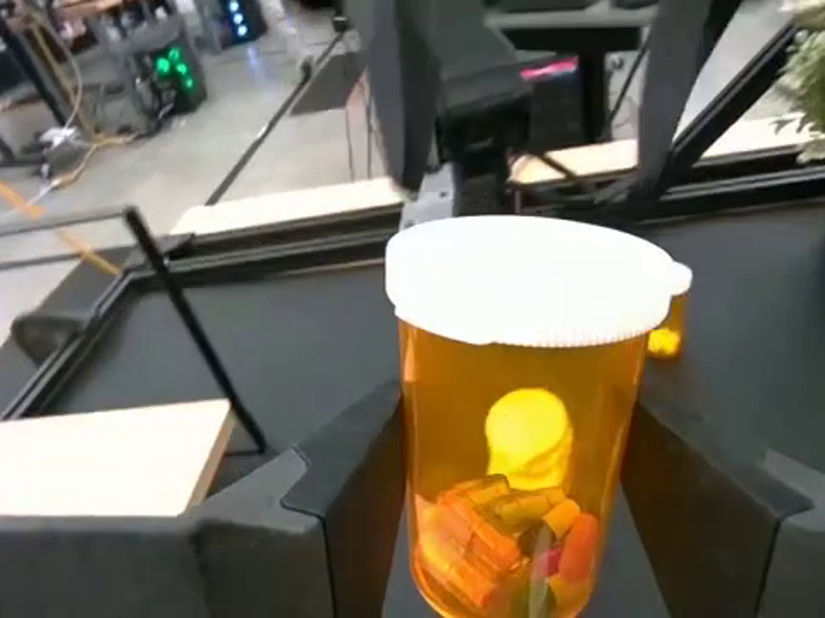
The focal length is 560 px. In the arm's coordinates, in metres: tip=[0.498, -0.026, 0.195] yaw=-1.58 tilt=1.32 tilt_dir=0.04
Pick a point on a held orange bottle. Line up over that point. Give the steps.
Held orange bottle: at (525, 440)
Where the gripper would land: (508, 411)
Offset right in the picture ~ 0.003 m
Offset up in the picture ~ -0.023 m
Picture right, in the arm's axes = (cos(yaw), sin(yaw)) = (cos(-1.58), sin(-1.58)) = (-0.009, -1.000)
Picture up, in the arm's axes = (-sin(yaw), cos(yaw)) = (1.000, -0.009)
Move = offset right * picture right + offset up * picture up = 0.003 * (-0.009, -1.000) + (-0.023) * (1.000, -0.009) = (-0.023, -0.003) m
Goal = tip + move = (0.498, -0.026) + (-0.023, -0.003) = (0.475, -0.029) m
Length of the move = sqrt((-0.023)**2 + (-0.003)**2) = 0.023 m
Lined up before the move (within 0.02 m)? 0.023 >= 0.02, so no
